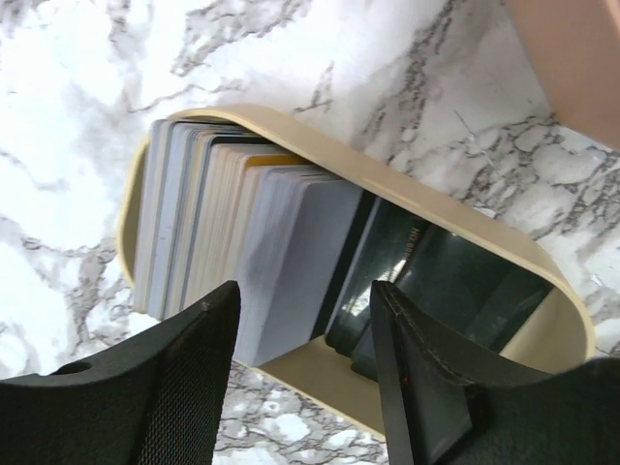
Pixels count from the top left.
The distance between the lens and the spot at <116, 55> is eight inches.
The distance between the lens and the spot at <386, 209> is seven inches.
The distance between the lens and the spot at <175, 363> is three inches.
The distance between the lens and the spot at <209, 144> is six inches.
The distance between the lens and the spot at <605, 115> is four inches.
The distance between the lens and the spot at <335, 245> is seven inches.
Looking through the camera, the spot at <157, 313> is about seven inches away.
